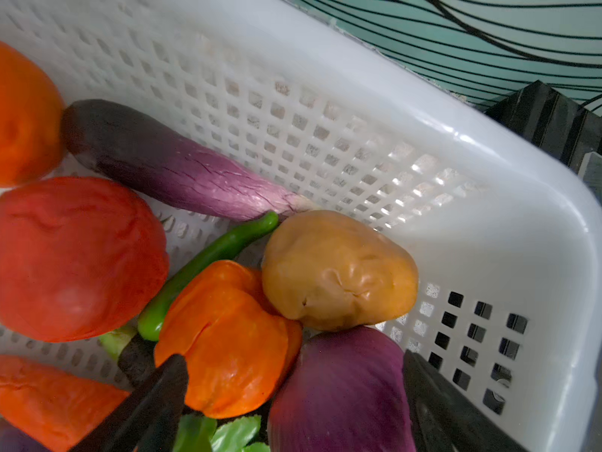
### Listing the purple onion located at (x=344, y=391) and the tomato located at (x=70, y=258) by position from left to right, someone accidentally reversed the order. Which ended up last, the tomato located at (x=70, y=258) or the purple onion located at (x=344, y=391)? Format: JSON
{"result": "the tomato"}

### On a slide of this picture viewed from its printed side, which way from the orange pepper located at (x=230, y=344) is the purple onion located at (x=344, y=391), right or left? Format: JSON
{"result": "right"}

